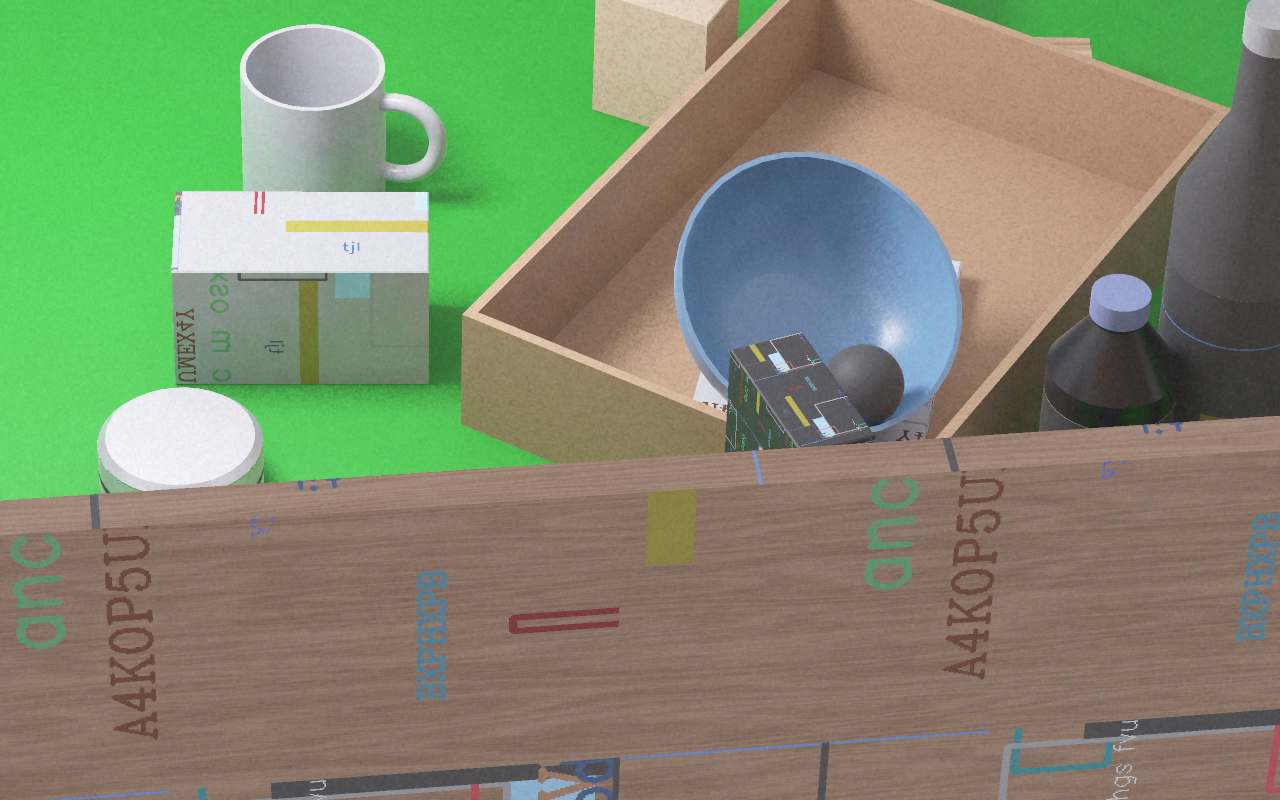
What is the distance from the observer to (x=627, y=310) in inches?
107.46

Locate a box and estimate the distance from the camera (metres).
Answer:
(301, 287), 2.635 metres

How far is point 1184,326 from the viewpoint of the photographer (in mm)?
2545

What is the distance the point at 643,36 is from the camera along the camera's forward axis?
2.82m

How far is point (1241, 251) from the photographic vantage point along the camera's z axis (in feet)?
8.19

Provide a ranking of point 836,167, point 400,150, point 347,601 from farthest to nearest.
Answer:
point 400,150, point 836,167, point 347,601

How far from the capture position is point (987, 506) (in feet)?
6.41

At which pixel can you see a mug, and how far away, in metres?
[324,115], 2.729 metres

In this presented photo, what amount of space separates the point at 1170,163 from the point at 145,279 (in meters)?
0.57

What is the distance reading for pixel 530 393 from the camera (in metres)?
2.62

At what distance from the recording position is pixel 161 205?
9.161 feet

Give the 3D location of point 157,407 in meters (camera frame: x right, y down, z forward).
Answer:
(-0.250, 0.004, 2.606)

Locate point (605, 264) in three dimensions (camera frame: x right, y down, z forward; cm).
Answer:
(-1.9, -7.4, 273.5)

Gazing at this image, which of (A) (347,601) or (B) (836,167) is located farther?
(B) (836,167)

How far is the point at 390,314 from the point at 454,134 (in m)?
0.23

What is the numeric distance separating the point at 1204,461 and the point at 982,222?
0.85m

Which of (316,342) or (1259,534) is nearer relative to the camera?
(1259,534)

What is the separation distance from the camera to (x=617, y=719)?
2002mm

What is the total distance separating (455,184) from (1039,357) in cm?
37.8
